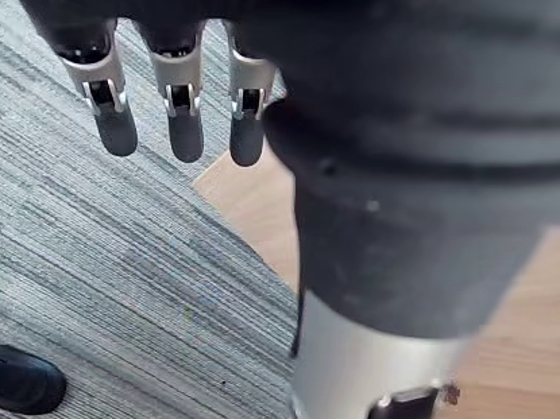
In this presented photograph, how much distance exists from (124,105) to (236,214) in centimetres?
42.9

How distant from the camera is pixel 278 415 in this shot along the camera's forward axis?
0.642 m

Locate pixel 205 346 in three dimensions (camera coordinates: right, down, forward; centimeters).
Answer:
(-11.3, 21.0, 60.6)

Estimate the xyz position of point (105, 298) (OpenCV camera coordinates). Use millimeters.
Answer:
(-244, 125, 547)

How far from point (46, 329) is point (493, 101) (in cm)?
58.4

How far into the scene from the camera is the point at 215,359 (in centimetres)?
60.9

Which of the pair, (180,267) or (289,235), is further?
(180,267)

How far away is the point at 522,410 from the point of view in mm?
548

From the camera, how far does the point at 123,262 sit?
1.878ft

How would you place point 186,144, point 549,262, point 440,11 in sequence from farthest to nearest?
point 549,262, point 186,144, point 440,11

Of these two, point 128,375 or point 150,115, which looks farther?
point 150,115

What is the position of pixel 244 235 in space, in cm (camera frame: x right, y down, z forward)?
(-5.4, 3.9, 61.7)

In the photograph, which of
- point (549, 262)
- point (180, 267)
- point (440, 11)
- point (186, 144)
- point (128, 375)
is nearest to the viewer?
point (440, 11)

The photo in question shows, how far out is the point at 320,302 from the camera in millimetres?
64

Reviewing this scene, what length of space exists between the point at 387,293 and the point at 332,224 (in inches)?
0.48

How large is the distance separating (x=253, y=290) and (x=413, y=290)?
63.1cm

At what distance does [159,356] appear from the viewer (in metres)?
0.566

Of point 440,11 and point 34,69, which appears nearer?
point 440,11

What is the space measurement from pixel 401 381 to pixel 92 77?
0.390 feet

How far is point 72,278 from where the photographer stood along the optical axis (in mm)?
531

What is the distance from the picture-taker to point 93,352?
0.521 meters

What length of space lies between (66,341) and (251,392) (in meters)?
0.289

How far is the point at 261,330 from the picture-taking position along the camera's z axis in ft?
2.173
